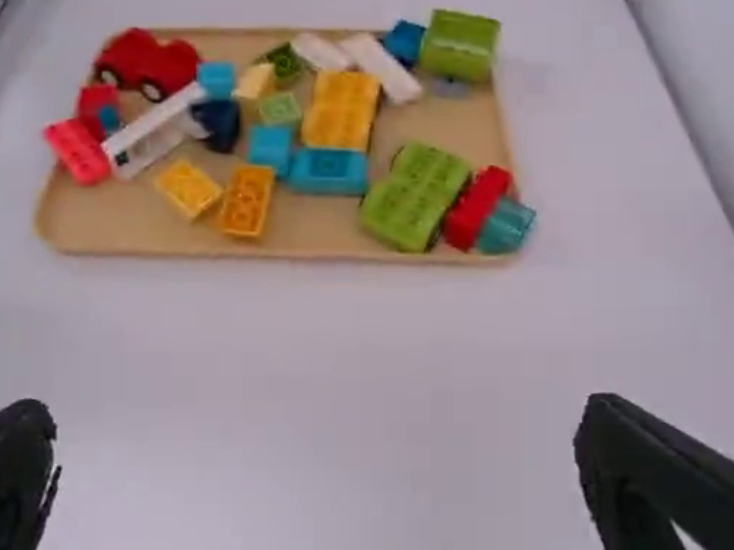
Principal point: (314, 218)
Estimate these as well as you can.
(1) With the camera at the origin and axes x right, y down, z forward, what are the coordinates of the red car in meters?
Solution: (-0.155, -0.142, 0.523)
